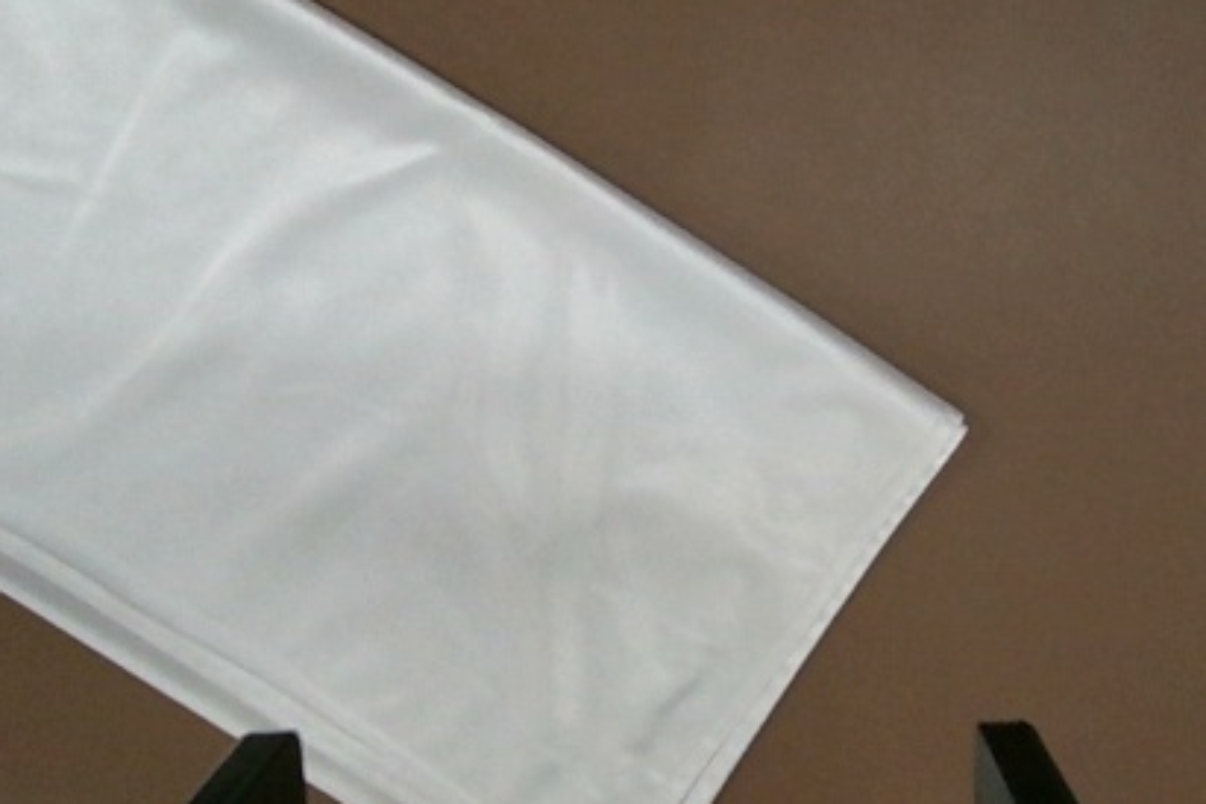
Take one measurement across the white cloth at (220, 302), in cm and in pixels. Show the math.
Real size: about 35.4 cm
Endpoints: (33, 606), (379, 47)
Apparent size = sqrt((379 - 33)^2 + (606 - 47)^2) = 657 px
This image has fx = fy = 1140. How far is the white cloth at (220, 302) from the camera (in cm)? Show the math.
Distance from the camera = focal length * real size / apparent size = 1140 * 35.4 / 657 = 61.4 cm
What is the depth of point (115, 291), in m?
0.60
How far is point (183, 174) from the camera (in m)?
0.60
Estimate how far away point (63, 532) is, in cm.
60.7
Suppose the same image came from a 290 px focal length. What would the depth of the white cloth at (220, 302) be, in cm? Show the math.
Distance from the camera = focal length * real size / apparent size = 290 * 35.4 / 657 = 15.6 cm
